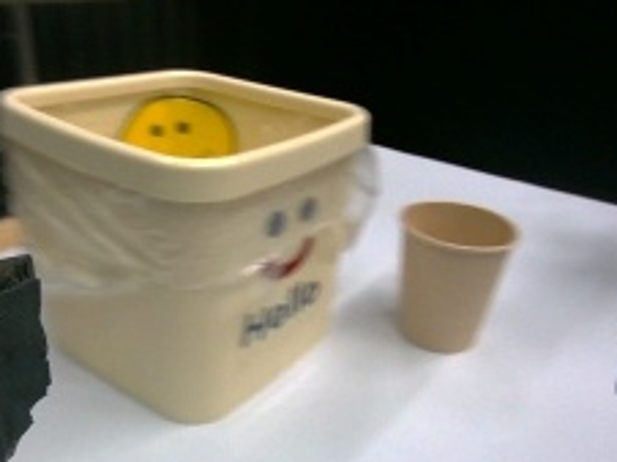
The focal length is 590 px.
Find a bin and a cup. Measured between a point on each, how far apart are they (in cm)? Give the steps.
Bin: at (184, 247), depth ~ 26.3 cm
Cup: at (438, 307), depth ~ 36.9 cm
Gap in the image plane ~ 14.6 cm
Depth gap = 36.9 - 26.3 = 10.6 cm
Distance = sqrt(gap in the image plane**2 + depth gap**2) = sqrt(14.6**2 + 10.6**2) = 18.0 cm
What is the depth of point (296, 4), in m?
1.369
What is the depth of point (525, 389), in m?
0.353
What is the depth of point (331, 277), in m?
0.366
